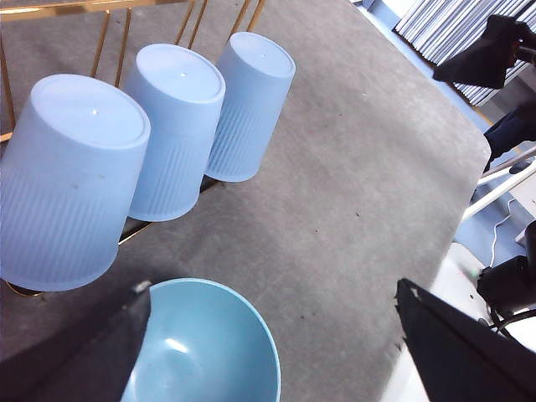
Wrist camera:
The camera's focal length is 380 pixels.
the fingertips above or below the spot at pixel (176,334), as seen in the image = above
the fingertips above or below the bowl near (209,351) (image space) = above
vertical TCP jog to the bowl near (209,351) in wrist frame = down by 14 cm
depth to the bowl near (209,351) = 29 cm
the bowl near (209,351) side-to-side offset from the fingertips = left by 5 cm
